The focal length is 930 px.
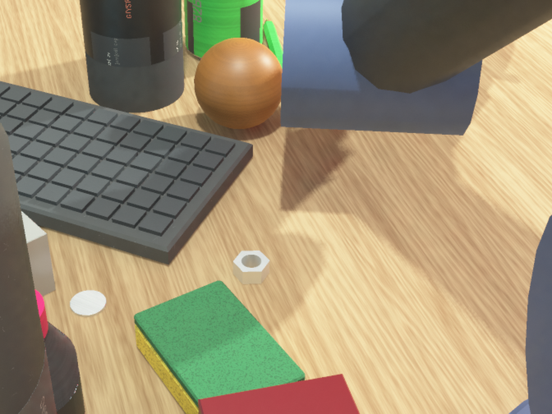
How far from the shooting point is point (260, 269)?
21.82 inches

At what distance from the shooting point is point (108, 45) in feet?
2.223

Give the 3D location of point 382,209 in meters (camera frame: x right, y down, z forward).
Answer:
(0.071, 0.001, 0.622)

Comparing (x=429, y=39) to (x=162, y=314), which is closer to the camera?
(x=429, y=39)

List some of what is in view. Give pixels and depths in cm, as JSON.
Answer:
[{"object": "coin", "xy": [88, 303], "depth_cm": 53.8}, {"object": "ball", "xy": [238, 83], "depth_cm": 65.0}, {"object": "nut", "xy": [250, 261], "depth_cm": 56.8}, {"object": "sponge", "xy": [210, 347], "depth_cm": 48.2}]

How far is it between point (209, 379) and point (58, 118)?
283 millimetres

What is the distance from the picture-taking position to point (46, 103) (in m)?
0.689

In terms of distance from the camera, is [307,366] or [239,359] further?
[307,366]

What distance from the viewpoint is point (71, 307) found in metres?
0.535

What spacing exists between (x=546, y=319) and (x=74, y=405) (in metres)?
0.204

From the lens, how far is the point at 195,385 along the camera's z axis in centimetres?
46.1

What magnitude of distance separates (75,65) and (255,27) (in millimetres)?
153

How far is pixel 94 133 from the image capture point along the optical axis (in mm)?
655

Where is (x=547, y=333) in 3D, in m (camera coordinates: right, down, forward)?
(0.107, 0.050, 0.371)

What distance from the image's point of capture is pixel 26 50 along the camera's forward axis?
0.786 metres

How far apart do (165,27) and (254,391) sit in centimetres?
34.0

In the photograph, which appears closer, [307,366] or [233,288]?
[307,366]

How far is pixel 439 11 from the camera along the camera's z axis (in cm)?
43.7
